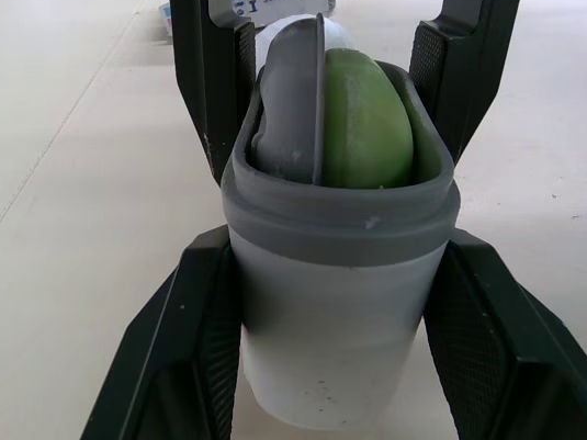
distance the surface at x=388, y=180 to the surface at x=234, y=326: 0.039 m
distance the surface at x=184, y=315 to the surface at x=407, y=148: 0.046 m
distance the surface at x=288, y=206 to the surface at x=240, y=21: 0.051 m
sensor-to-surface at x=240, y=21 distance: 0.093 m
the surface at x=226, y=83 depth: 0.091 m
